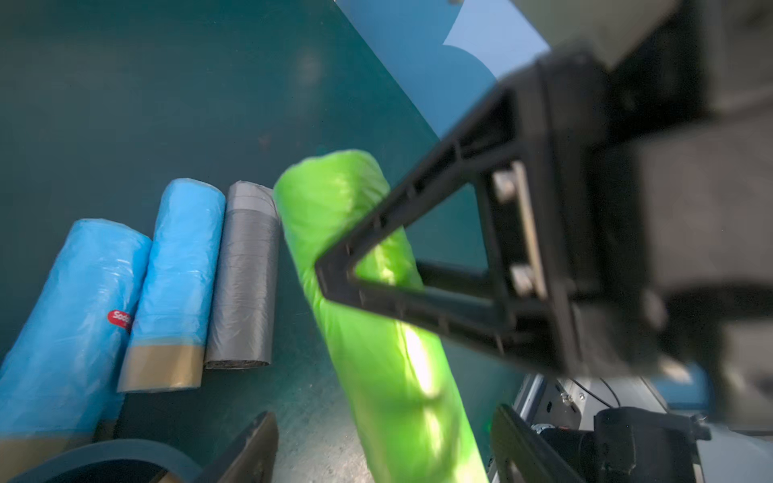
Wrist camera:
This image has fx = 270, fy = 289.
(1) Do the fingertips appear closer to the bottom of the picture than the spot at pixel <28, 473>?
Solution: No.
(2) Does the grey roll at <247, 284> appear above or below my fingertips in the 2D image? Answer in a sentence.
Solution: The grey roll at <247, 284> appears above the fingertips in the 2D image.
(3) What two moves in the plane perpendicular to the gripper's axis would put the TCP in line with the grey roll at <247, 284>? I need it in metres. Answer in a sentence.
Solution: The gripper should go 0.105 m left and 0.026 m down.
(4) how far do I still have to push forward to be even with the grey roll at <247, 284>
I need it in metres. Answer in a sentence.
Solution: I'd say 0.119 m.
